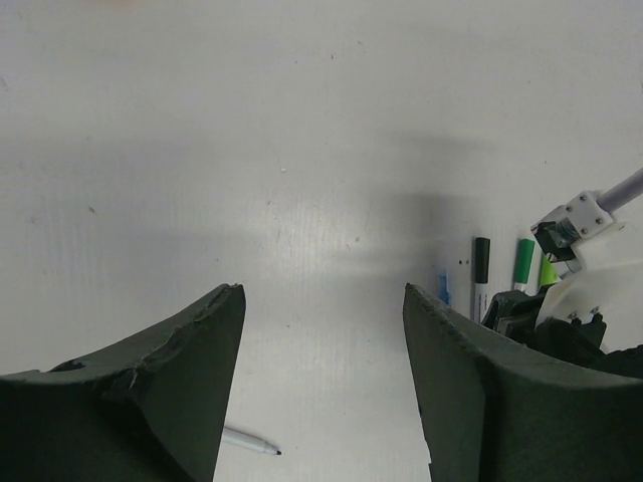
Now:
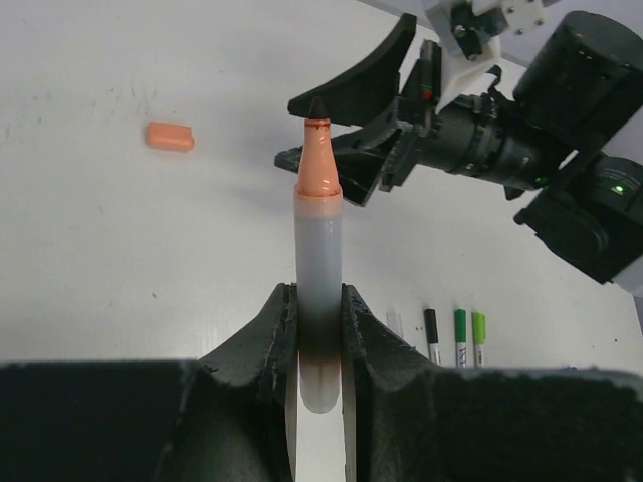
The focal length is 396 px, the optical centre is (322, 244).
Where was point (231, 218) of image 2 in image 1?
[200, 102]
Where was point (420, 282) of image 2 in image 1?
[475, 199]
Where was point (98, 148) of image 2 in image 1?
out of view
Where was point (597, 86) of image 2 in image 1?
moved
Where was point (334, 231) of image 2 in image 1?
moved
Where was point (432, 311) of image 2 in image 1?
[486, 241]
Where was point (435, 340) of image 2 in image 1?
[484, 279]
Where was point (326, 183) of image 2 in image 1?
moved
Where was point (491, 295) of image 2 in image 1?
hidden
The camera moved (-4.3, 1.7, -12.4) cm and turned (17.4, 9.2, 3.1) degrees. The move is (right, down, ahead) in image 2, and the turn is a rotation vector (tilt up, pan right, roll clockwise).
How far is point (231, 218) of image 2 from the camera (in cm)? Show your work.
Match in image 1: (200, 102)
Lens distortion: small
Corrected for the turn = (200, 102) rotated by (-17.4, -9.2, -3.1) degrees = (131, 232)
Shift in x = 131 − 231 = -100 px
Pixels from centre = 131 − 322 = -191 px
Depth = (focal length × move right − pixels from centre × move ahead) ÷ shift = (396 × (-4.3) − (-191) × (-12.4)) ÷ (-100) = (-1702.8 − 2368.4) ÷ (-100) = -4071.2 ÷ (-100) = 40.7 cm
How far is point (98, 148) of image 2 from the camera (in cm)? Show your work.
Match in image 1: out of view, so can't triangulate
Depth ≈ 36.3 cm
